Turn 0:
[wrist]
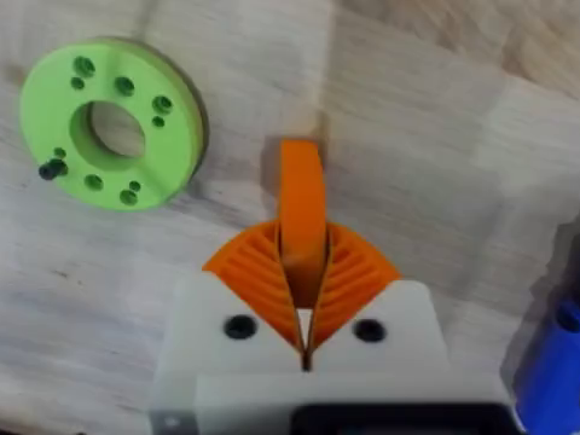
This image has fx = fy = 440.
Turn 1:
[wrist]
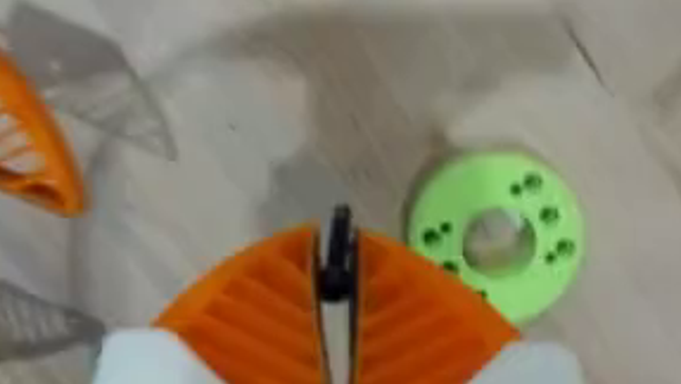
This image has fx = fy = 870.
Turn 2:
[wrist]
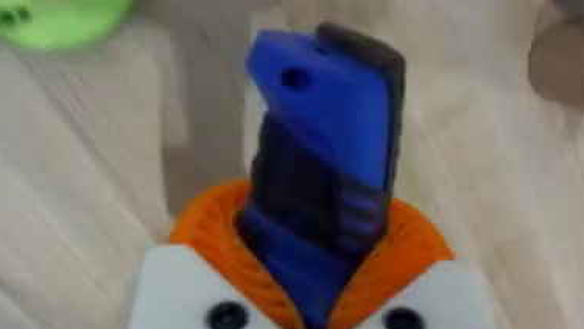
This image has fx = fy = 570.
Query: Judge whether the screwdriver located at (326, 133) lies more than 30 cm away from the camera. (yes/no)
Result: No
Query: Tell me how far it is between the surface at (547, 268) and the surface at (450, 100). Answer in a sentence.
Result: The 3D distance between the surface at (547, 268) and the surface at (450, 100) comes to 17.5 cm.
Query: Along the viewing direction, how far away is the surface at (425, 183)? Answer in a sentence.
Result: In camera coordinates, the surface at (425, 183) has a depth of 39.4 cm.
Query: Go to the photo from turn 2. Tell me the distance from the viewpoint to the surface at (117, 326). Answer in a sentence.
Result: Judging by eye, the surface at (117, 326) is 36.9 cm from the camera.
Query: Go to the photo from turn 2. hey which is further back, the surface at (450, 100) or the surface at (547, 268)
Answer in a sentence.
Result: Looking at the surface at (450, 100) and the surface at (547, 268), the one further back is the surface at (547, 268).
